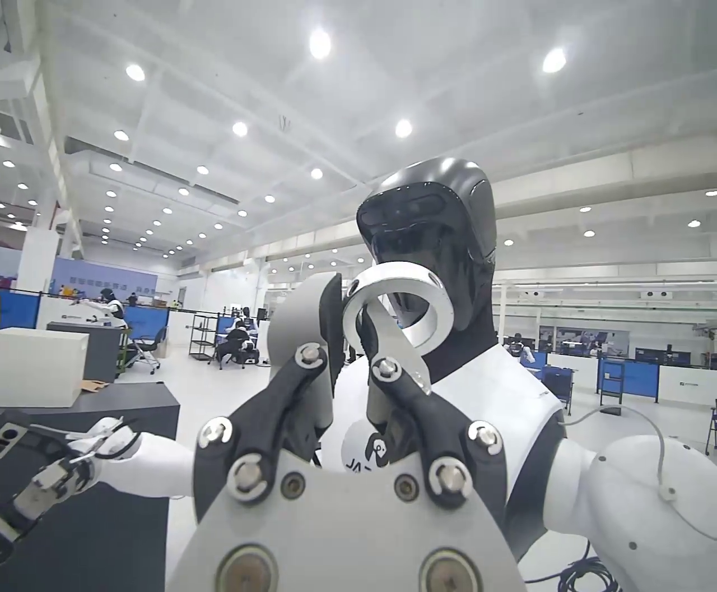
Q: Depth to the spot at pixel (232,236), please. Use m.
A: Roughly 7.88 m.
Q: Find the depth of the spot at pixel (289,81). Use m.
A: 3.82 m.
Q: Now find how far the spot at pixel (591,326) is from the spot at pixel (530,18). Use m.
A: It's about 6.38 m.
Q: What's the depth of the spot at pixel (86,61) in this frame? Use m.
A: About 3.49 m from the camera.
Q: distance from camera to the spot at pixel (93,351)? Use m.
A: 2.57 m.
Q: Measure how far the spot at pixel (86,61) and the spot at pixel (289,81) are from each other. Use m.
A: It comes to 3.11 m.
